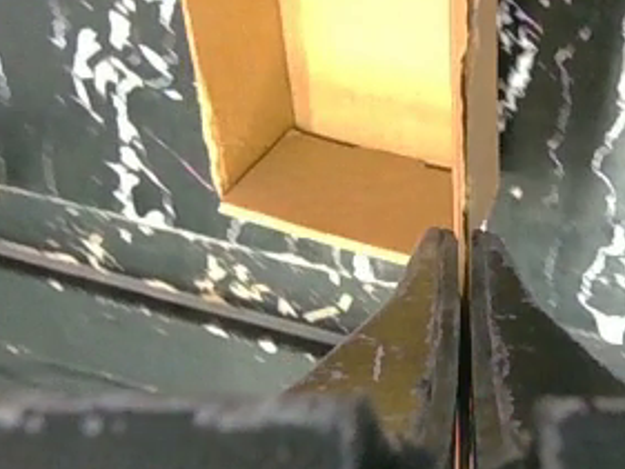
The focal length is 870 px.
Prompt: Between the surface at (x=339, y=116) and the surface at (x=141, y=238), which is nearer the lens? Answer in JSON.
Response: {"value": "surface at (x=339, y=116)"}

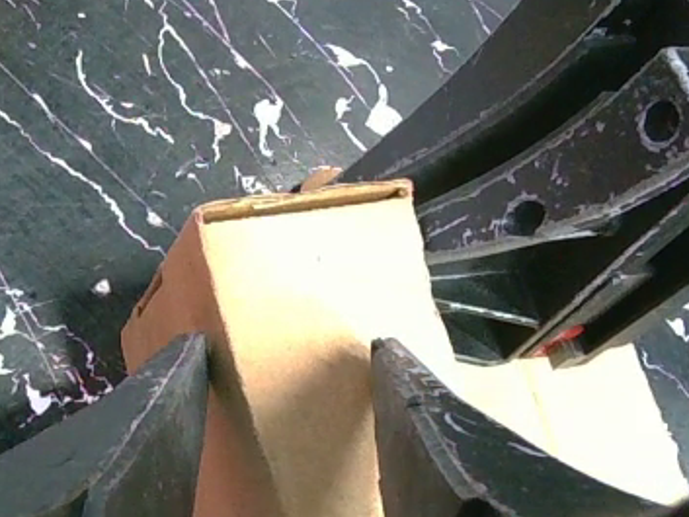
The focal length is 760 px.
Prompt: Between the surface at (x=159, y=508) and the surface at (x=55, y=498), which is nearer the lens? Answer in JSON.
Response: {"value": "surface at (x=55, y=498)"}

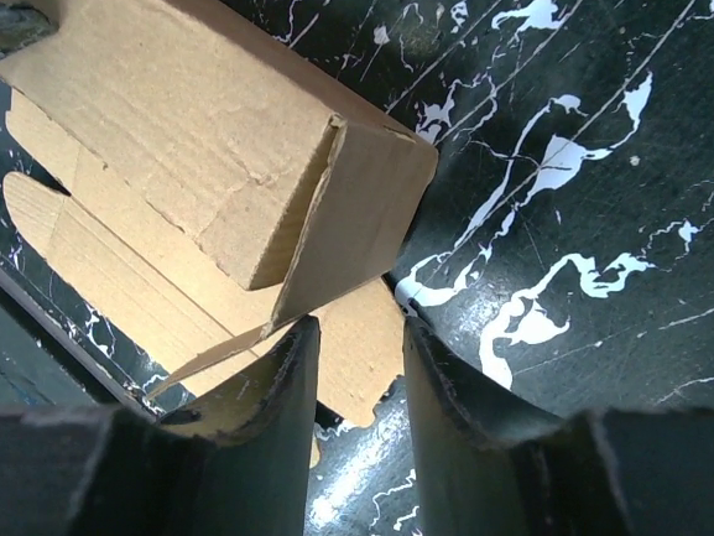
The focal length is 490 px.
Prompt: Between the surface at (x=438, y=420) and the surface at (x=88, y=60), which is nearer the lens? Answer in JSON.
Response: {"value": "surface at (x=438, y=420)"}

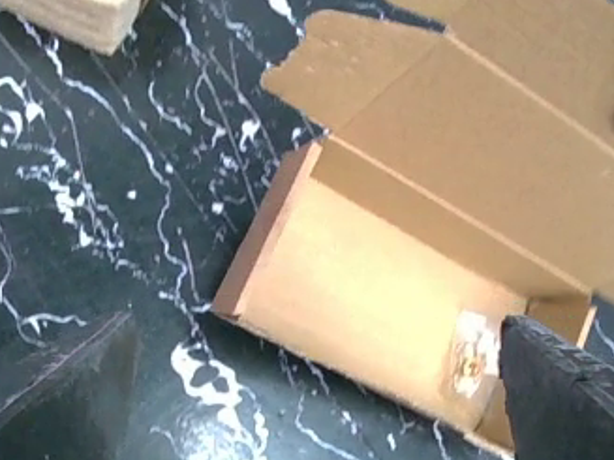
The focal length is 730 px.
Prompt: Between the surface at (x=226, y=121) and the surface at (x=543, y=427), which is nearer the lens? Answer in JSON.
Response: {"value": "surface at (x=543, y=427)"}

